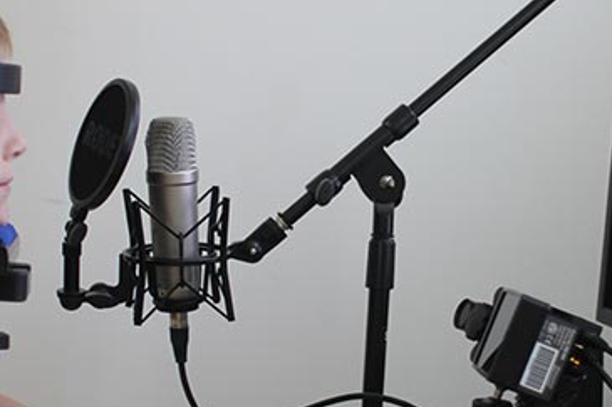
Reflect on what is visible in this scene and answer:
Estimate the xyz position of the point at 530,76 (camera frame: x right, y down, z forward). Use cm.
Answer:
(35, -20, 204)

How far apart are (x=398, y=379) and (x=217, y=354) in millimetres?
289

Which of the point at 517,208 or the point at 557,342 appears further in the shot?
the point at 517,208

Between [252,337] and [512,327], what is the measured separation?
38.5 inches

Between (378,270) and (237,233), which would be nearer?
(378,270)

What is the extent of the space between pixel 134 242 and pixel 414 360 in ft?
2.83

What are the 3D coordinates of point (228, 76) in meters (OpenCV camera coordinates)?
(-0.12, -0.19, 1.99)

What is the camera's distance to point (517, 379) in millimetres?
1104

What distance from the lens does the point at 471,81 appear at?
6.69 feet

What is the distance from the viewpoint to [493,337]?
113cm

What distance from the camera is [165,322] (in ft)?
6.58

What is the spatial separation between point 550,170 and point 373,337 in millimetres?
703

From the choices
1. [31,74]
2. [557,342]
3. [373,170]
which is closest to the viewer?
[557,342]

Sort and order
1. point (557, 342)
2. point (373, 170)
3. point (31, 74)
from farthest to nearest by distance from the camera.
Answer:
point (31, 74)
point (373, 170)
point (557, 342)

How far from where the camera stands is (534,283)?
208 centimetres

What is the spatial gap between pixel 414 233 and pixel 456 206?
0.08 metres

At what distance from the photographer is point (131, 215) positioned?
1.31 m

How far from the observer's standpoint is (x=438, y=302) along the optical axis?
2065 millimetres

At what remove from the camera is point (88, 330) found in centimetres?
201

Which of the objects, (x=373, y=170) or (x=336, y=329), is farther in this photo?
(x=336, y=329)

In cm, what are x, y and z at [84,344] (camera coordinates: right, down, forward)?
(-34, 22, 201)

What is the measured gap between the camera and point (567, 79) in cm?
205

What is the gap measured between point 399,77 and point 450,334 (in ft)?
1.35
